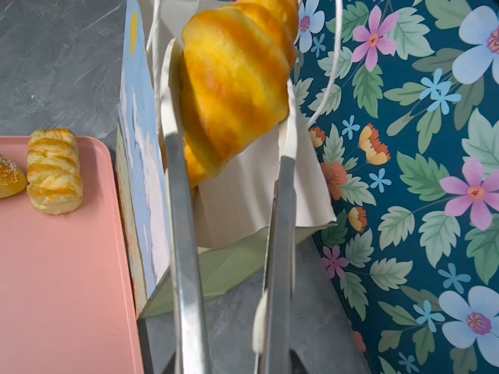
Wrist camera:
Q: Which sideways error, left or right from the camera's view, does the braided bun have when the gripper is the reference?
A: left
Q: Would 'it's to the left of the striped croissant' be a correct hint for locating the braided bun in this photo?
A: yes
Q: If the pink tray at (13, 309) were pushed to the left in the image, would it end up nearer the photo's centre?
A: no
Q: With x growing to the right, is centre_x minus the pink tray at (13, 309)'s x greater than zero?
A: yes
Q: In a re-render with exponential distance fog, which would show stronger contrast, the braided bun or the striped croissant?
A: the striped croissant
